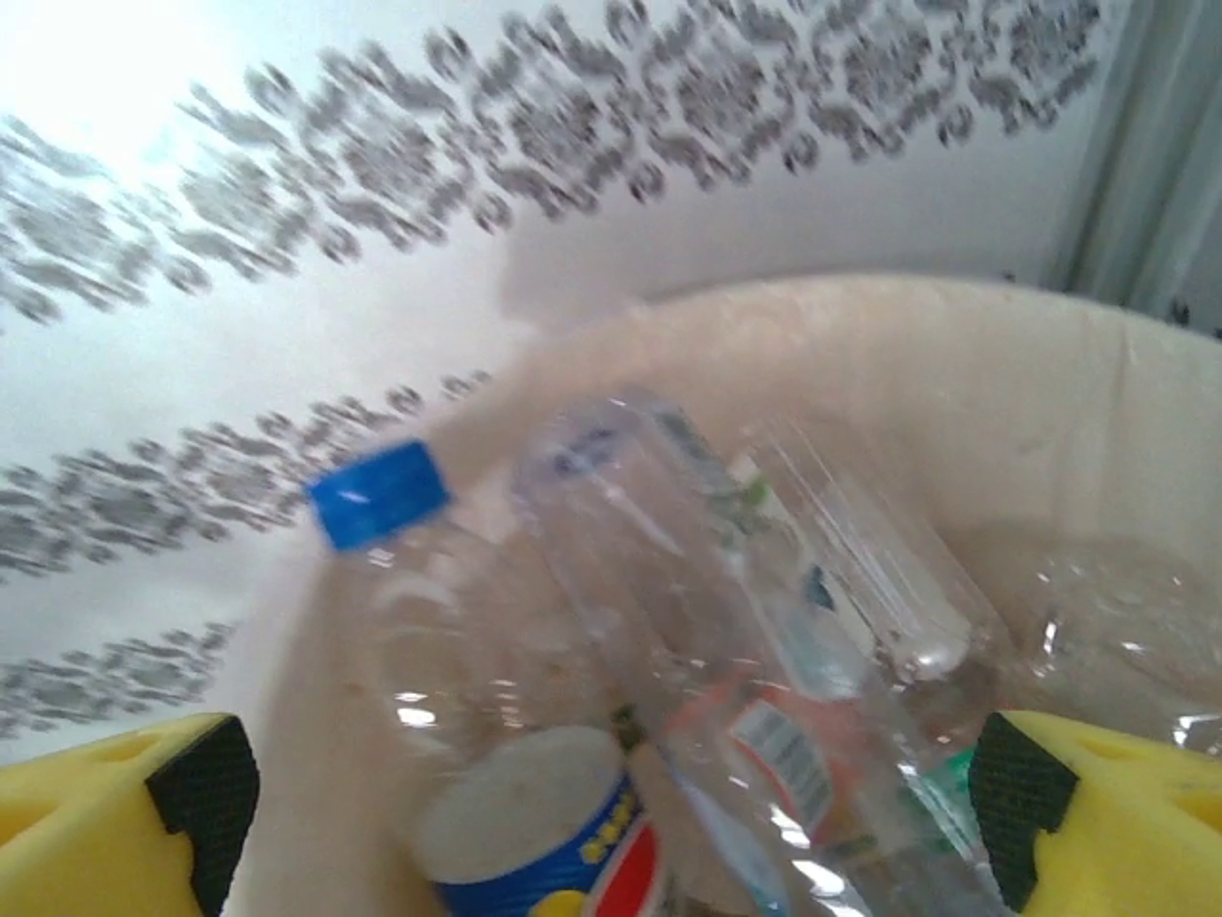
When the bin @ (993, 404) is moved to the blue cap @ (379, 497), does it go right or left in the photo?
left

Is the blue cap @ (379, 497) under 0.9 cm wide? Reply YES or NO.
NO

